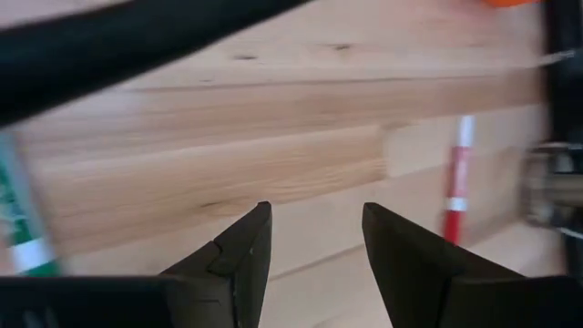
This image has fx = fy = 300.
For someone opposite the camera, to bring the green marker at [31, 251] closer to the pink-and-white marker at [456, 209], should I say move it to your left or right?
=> Left
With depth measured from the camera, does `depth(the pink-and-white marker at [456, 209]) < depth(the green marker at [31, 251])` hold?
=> No
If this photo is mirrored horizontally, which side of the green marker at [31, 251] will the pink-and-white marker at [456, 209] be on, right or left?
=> Left
